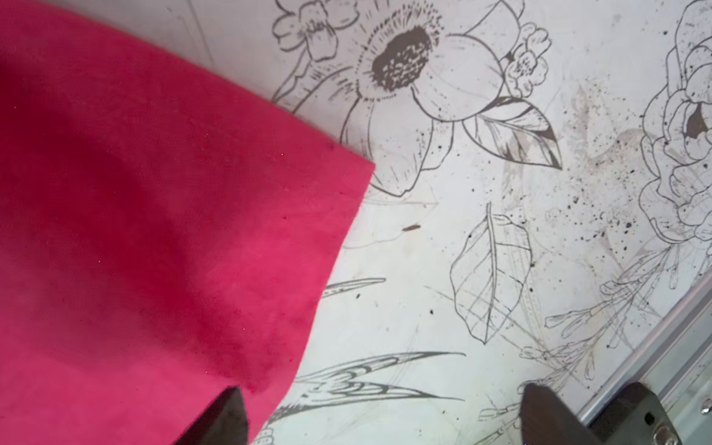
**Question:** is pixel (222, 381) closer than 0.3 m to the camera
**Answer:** Yes

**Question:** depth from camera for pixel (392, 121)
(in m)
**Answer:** 0.136 m.

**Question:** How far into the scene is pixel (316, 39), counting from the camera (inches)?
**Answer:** It's roughly 4.8 in from the lens.

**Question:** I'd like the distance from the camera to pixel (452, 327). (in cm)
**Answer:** 17.3 cm from the camera.

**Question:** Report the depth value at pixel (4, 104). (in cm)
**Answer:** It's about 10.3 cm away.

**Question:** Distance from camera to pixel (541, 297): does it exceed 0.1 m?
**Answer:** Yes

